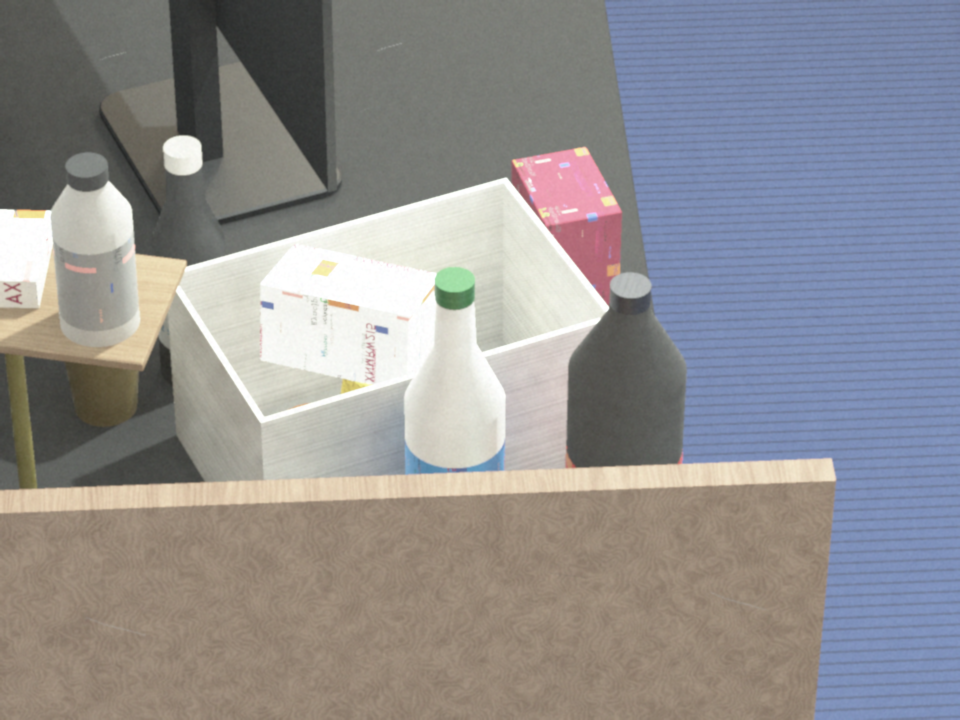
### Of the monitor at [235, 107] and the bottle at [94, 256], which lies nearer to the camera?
The bottle.

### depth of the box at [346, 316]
About 2.69 m.

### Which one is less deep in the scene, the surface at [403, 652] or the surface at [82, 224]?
The surface at [403, 652].

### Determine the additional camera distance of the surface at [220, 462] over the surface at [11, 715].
About 0.62 m.

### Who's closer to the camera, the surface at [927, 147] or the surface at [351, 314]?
The surface at [351, 314].

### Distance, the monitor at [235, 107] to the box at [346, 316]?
About 0.56 m.

